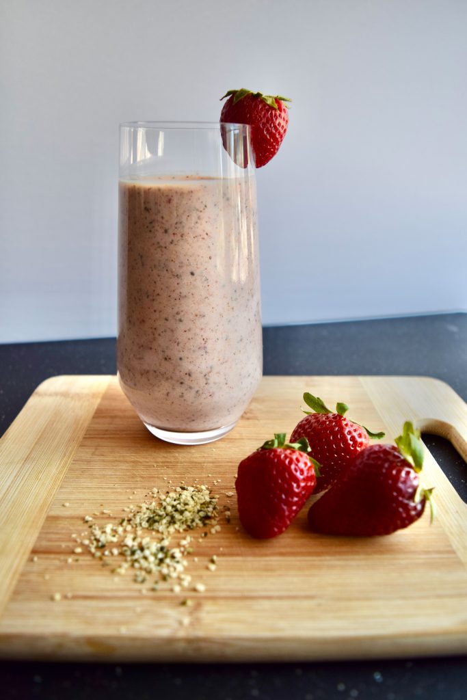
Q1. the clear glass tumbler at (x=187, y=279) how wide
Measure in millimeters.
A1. around 61 millimeters

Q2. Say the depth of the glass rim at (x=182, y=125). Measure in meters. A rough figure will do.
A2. around 0.46 meters

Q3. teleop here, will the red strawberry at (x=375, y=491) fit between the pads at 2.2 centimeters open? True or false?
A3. false

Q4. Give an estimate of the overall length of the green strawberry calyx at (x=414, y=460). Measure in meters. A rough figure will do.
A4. around 0.04 meters

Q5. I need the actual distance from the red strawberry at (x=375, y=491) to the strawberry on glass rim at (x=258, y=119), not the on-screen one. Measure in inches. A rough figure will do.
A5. around 7 inches

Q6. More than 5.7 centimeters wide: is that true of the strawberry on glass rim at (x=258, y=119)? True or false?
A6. false

